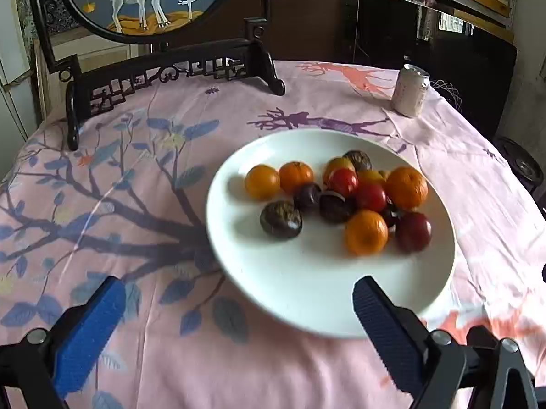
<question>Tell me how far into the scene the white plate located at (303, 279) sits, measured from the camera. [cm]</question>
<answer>23.1 centimeters</answer>
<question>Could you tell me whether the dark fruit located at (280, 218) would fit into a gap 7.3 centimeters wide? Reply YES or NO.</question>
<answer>YES</answer>
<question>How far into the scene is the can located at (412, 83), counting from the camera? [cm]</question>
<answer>40.2 centimeters</answer>
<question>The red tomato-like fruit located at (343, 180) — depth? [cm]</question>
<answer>25.8 centimeters</answer>
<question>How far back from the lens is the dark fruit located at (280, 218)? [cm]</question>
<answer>24.8 centimeters</answer>
